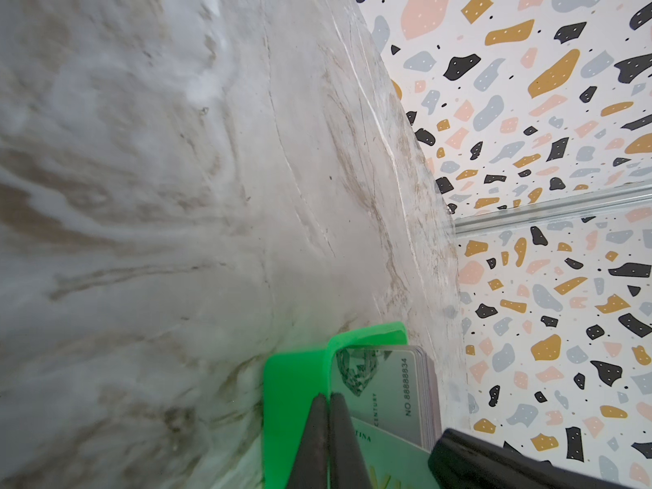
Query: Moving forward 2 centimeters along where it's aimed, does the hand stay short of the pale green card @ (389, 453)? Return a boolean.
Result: false
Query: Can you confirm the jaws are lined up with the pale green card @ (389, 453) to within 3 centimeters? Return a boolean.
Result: false
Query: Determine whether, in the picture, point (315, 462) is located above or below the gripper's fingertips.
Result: below
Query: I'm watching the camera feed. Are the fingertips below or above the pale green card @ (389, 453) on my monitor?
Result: above
